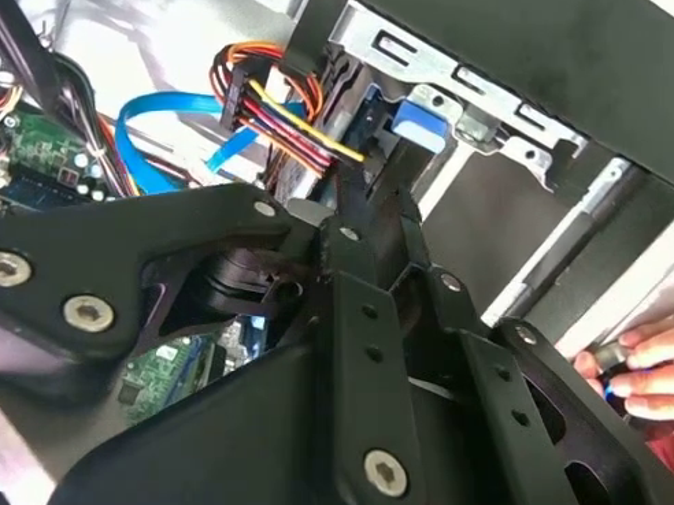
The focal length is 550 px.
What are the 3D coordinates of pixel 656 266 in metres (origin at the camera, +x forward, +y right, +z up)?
(0.394, 0.232, -0.010)

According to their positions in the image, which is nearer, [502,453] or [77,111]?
[502,453]

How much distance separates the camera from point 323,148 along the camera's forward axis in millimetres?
173

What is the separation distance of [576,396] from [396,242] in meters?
0.055

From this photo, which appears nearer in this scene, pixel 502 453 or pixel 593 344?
pixel 502 453

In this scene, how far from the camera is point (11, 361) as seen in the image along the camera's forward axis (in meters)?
0.064

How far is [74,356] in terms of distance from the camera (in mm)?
63

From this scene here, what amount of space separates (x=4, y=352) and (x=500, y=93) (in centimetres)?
13.6

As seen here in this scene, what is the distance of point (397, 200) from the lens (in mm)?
151

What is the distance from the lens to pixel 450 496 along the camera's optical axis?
7.4cm

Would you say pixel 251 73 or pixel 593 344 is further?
pixel 593 344

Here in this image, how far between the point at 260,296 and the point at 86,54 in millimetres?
262

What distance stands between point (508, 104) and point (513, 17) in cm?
2.5

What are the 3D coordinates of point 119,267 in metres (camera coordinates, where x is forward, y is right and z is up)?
(0.077, -0.031, -0.002)

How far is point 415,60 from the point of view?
147 mm

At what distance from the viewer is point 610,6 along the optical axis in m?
0.137

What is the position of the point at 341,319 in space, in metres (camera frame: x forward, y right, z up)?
(0.086, 0.001, -0.010)

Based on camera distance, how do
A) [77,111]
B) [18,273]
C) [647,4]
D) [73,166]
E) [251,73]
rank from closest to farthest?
[18,273] → [647,4] → [251,73] → [77,111] → [73,166]

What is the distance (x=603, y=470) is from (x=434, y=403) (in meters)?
0.033

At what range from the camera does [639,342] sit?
0.413 metres

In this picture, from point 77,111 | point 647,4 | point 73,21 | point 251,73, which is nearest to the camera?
point 647,4

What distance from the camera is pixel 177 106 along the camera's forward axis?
19.4 cm

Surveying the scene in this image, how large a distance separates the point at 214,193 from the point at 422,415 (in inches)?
2.24
